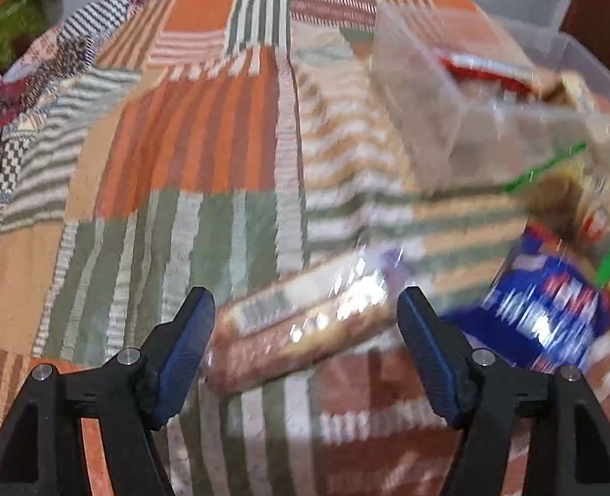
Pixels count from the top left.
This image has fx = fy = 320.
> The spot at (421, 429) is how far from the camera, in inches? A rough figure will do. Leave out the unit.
6
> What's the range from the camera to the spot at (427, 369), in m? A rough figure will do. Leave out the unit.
0.08
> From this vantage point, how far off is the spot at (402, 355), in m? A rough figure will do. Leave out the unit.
0.16
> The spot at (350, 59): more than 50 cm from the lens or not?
no
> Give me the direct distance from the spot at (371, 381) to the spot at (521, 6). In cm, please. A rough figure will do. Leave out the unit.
235
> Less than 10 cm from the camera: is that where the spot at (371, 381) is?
no
